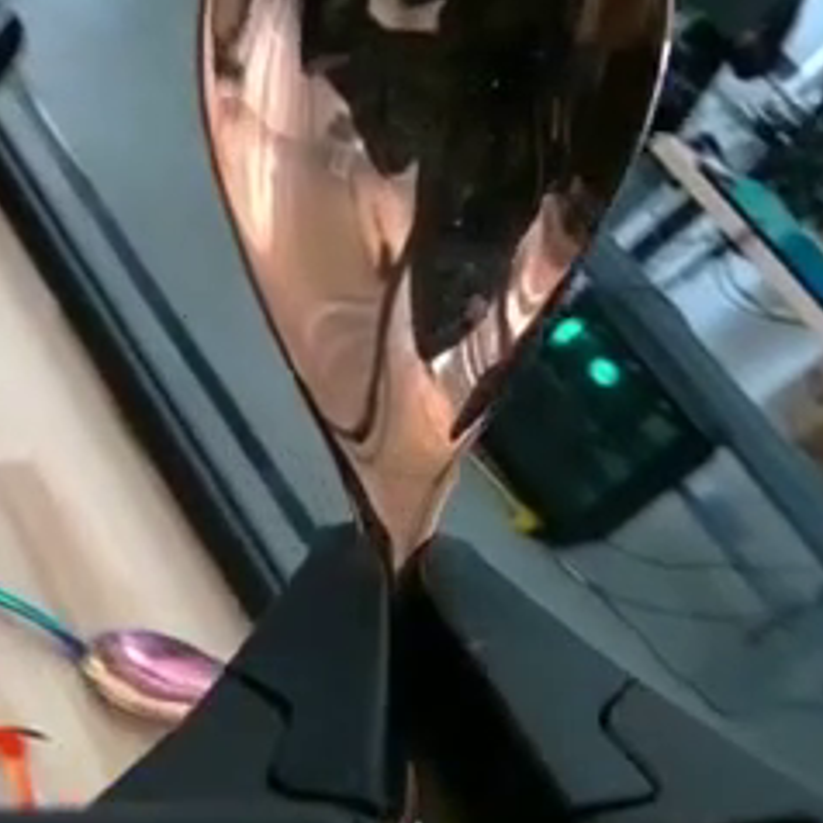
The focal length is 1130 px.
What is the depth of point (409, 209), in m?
0.101
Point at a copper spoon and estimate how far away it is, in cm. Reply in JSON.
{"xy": [433, 115], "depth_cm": 10.0}
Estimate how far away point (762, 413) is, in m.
2.844
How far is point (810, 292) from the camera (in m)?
2.773
